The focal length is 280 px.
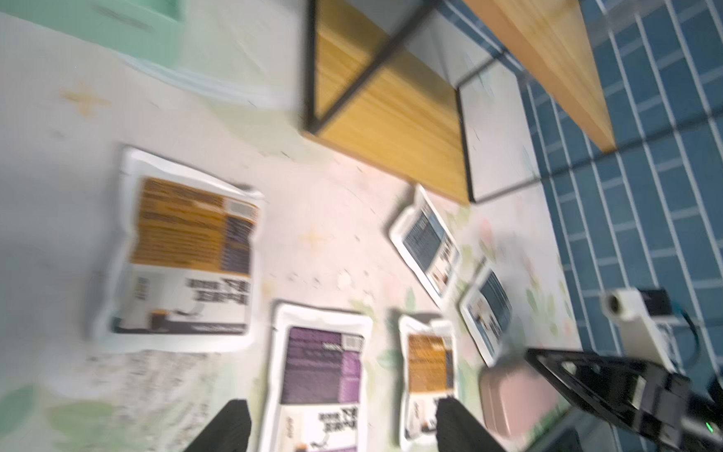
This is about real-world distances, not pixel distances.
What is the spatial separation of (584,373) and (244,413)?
35.1cm

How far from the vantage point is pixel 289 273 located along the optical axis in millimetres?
237

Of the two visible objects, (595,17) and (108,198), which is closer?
(108,198)

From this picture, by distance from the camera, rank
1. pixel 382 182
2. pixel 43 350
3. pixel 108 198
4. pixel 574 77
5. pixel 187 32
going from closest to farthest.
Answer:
pixel 43 350, pixel 108 198, pixel 187 32, pixel 574 77, pixel 382 182

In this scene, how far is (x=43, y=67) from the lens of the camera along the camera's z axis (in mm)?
166

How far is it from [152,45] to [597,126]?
387mm

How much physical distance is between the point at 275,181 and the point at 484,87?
1.802 ft

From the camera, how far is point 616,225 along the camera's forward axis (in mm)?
641

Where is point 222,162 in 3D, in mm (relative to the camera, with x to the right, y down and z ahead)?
(-115, -48, 223)

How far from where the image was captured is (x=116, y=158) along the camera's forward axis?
0.178 meters

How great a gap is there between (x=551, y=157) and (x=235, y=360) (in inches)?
31.97

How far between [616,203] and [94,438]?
0.874 metres

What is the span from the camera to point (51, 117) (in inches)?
6.39

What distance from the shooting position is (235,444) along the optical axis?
74 millimetres

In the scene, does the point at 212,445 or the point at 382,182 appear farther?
the point at 382,182

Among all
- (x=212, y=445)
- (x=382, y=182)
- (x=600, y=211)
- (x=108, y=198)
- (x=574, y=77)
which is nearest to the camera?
(x=212, y=445)

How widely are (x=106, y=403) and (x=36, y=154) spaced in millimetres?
144

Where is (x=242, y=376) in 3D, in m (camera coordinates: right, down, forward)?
(-0.088, 0.104, 0.193)

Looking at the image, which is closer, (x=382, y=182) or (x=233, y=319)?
(x=233, y=319)

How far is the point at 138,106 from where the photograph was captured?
0.194 m

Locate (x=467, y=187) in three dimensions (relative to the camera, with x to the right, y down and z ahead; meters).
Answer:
(0.164, -0.054, 0.453)

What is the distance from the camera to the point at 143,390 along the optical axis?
0.156m

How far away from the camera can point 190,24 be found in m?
0.235
